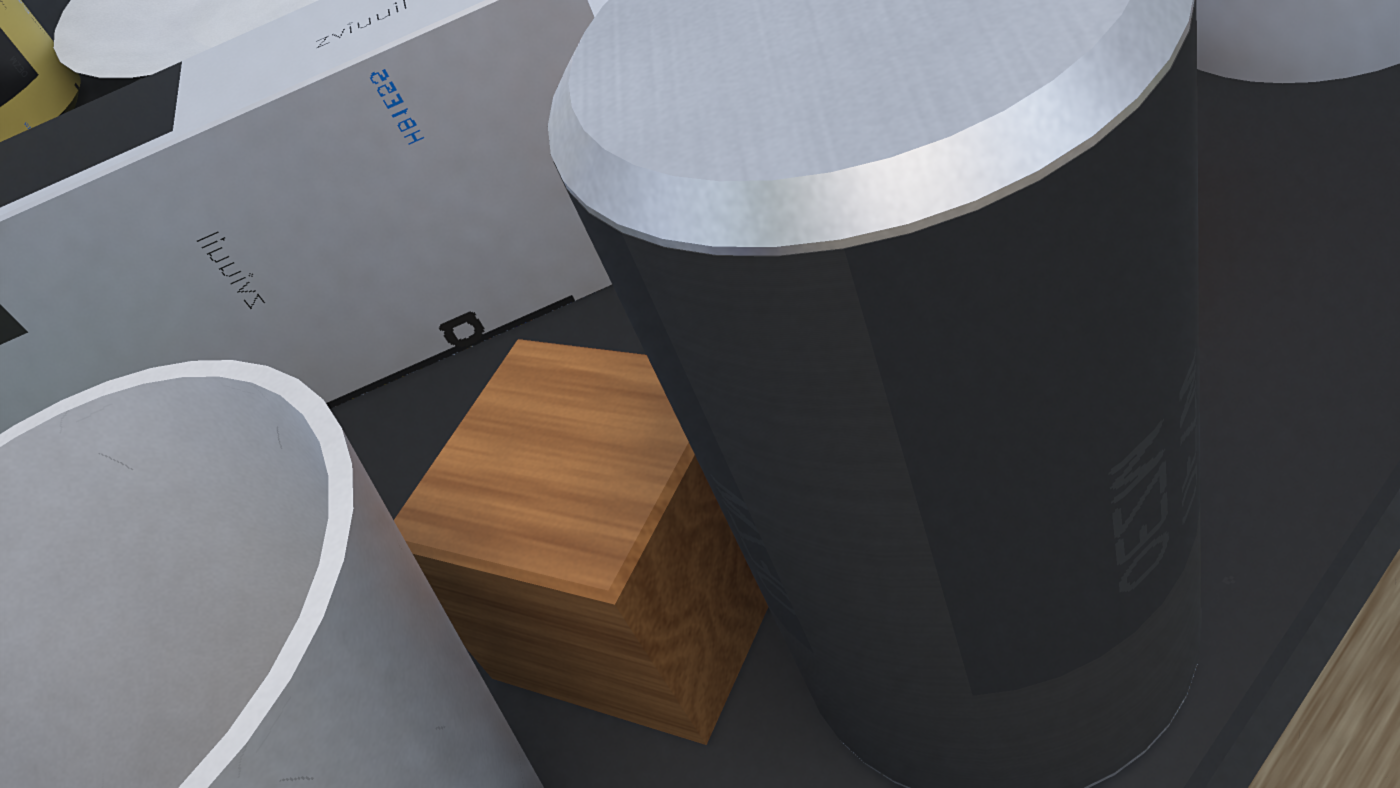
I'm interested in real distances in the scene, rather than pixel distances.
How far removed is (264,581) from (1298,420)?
0.180 meters

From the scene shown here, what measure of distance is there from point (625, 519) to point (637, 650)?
21mm

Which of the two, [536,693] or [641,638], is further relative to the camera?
[536,693]

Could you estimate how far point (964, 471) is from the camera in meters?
0.119

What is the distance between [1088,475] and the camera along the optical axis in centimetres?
12.5

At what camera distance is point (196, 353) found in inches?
10.93

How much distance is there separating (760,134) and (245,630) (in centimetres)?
13.0

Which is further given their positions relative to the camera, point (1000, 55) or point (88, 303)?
point (88, 303)

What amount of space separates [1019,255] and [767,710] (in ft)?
0.406

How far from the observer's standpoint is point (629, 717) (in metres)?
0.207

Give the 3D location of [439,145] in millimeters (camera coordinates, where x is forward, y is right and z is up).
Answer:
(260, -58, 56)

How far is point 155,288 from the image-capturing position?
0.264 metres

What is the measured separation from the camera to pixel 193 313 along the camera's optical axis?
27.1 cm

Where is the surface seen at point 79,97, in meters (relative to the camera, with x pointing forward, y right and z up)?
(0.502, -0.268, 0.128)

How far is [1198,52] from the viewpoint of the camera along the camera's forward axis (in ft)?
0.925

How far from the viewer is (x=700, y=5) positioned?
12.4 centimetres

